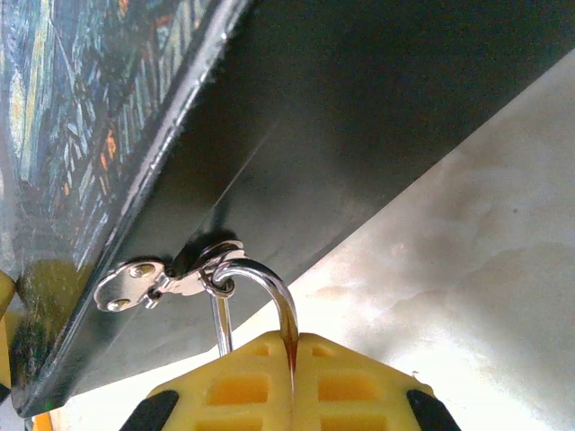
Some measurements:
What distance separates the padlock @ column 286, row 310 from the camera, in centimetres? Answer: The camera is 8.6 centimetres from the padlock @ column 286, row 310.
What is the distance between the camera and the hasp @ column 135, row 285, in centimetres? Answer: About 8.0 centimetres from the camera.
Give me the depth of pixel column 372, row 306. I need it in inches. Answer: Somewhere near 4.9 inches.
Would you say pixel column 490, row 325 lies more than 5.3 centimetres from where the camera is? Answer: Yes.
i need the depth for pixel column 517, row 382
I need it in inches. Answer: Roughly 3.7 inches.
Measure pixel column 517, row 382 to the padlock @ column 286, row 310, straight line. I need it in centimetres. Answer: About 6.6 centimetres, straight-line.
